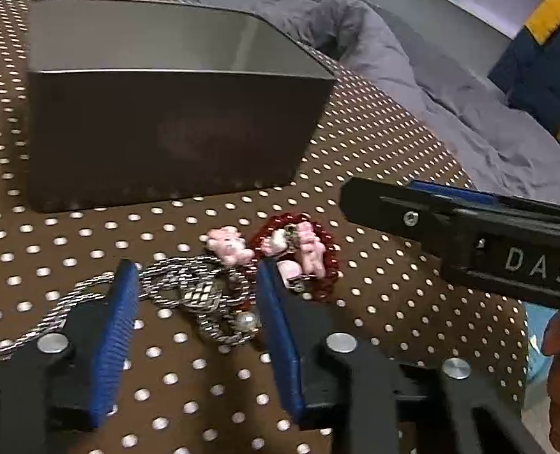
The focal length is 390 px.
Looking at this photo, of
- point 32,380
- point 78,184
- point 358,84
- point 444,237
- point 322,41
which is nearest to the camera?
point 32,380

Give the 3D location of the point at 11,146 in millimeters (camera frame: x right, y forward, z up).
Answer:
(-133, 162, 38)

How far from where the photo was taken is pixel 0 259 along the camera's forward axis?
0.399ft

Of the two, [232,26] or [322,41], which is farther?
[322,41]

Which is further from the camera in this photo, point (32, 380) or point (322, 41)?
point (322, 41)

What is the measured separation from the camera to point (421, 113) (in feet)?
2.90

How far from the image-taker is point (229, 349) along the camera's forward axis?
0.454ft

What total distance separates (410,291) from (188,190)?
12.3cm

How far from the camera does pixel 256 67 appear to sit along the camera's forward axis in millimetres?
233

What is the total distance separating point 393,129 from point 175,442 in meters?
0.31

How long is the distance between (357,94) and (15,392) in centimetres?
37.6

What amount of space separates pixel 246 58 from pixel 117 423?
0.721ft

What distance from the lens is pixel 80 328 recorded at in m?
0.08

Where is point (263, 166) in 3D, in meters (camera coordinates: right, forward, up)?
(-0.008, 0.196, 0.030)

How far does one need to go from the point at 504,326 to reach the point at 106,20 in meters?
0.29

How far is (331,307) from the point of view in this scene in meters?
0.17

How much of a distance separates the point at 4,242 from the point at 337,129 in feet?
0.78

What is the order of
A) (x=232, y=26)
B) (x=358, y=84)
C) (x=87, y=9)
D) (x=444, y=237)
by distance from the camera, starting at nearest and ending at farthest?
(x=444, y=237) → (x=87, y=9) → (x=232, y=26) → (x=358, y=84)

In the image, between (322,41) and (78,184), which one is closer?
(78,184)

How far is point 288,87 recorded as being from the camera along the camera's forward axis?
0.17 m

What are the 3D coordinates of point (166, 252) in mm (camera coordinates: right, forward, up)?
(-46, 159, -11)

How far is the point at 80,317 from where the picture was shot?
3.21 inches

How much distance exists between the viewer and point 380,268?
0.20m
